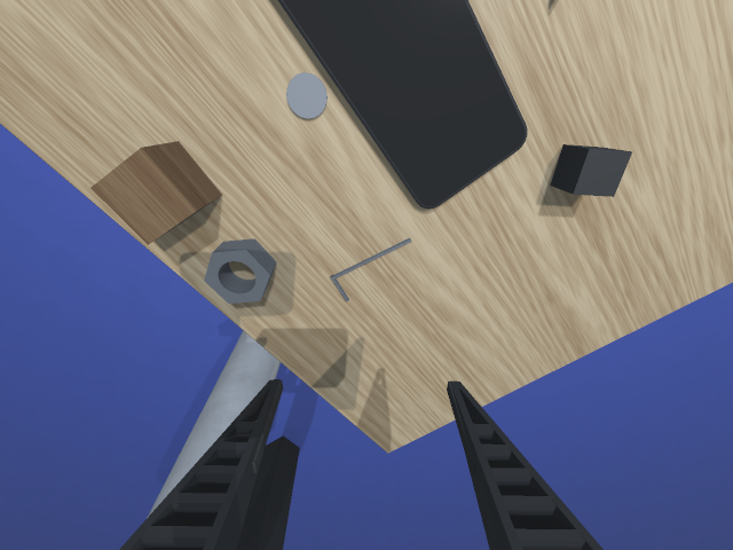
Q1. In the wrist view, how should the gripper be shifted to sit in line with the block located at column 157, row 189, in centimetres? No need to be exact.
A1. 11cm left and 7cm up

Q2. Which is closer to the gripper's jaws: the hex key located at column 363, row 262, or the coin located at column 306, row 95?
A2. the hex key

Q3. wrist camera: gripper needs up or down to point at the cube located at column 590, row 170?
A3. up

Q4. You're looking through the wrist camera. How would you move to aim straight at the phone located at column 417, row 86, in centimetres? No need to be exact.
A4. 3cm right and 12cm up

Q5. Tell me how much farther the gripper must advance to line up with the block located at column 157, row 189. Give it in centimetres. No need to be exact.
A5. 7cm

